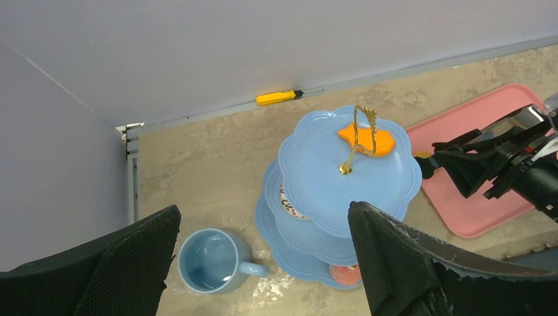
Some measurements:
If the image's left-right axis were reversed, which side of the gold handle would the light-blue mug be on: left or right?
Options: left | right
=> right
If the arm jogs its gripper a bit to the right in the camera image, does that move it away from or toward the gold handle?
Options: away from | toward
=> toward
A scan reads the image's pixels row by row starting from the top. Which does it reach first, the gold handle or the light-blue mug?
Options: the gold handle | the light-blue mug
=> the gold handle
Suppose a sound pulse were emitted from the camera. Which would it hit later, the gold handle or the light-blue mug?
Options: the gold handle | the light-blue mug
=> the light-blue mug
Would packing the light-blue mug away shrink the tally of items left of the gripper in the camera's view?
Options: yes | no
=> yes
